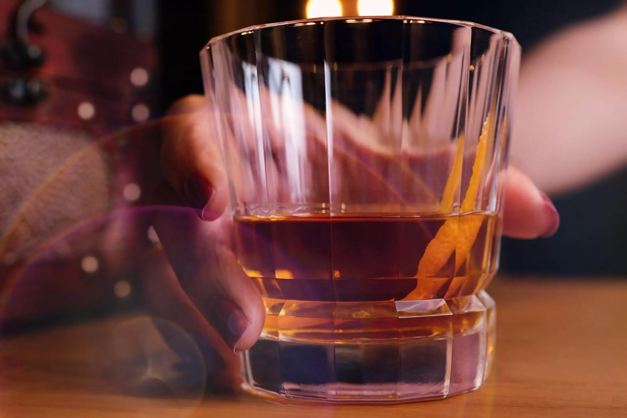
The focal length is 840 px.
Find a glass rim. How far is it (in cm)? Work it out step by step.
Position in the image: (358, 20)
Edge pixels: (205, 45), (508, 32)
Apparent size = √((508 − 205)² + (45 − 32)²) = 303 px
Physical size ≈ 8.3 cm
Depth = focal length × physical size ÷ apparent size = 840 × 8.3 ÷ 303 = 23.0 cm
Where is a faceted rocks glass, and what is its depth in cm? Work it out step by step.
Position in the image: (367, 201)
Edge pixels: (357, 19), (376, 402)
Apparent size = √((376 − 357)² + (402 − 19)²) = 383 px
Physical size ≈ 10.8 cm
Depth = focal length × physical size ÷ apparent size = 840 × 10.8 ÷ 383 = 23.7 cm
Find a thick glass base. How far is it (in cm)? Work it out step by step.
Position in the image: (380, 362)
Edge pixels: (242, 377), (493, 339)
Apparent size = √((493 − 242)² + (377 − 339)²) = 254 px
Physical size ≈ 7.2 cm
Depth = focal length × physical size ÷ apparent size = 840 × 7.2 ÷ 254 = 23.8 cm
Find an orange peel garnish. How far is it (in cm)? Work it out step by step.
Position in the image: (457, 225)
Edge pixels: (436, 274), (488, 116)
Apparent size = √((488 − 436)² + (274 − 116)²) = 166 px
Physical size ≈ 4.8 cm
Depth = focal length × physical size ÷ apparent size = 840 × 4.8 ÷ 166 = 24.3 cm
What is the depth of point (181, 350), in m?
0.31
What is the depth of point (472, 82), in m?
0.24
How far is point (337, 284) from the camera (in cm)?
23.5
